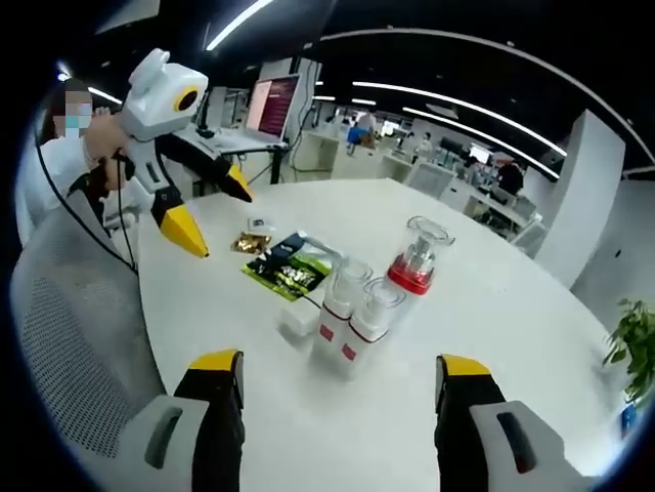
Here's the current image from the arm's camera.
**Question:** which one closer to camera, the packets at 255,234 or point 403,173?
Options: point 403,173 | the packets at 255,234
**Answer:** the packets at 255,234

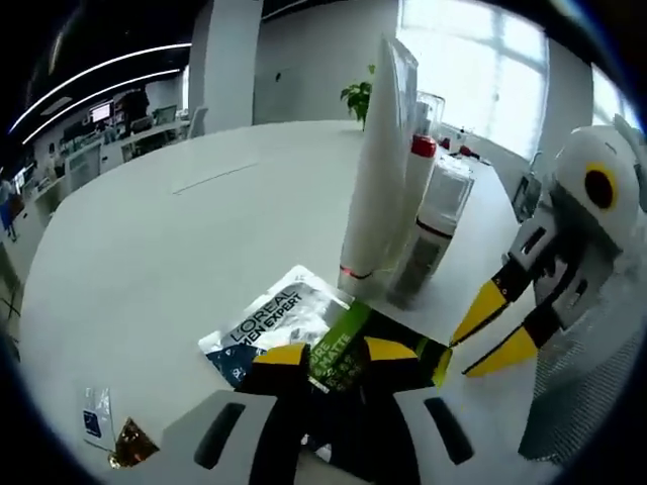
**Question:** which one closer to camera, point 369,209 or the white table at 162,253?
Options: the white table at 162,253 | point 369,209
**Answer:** point 369,209

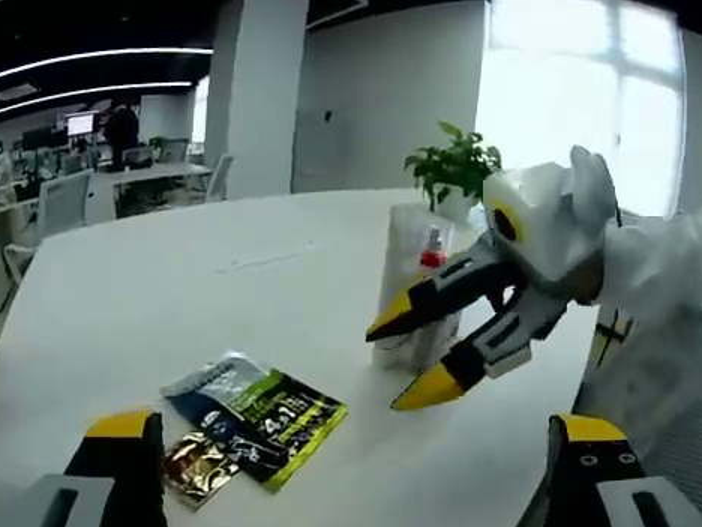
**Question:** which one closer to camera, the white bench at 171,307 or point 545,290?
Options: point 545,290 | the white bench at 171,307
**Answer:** point 545,290

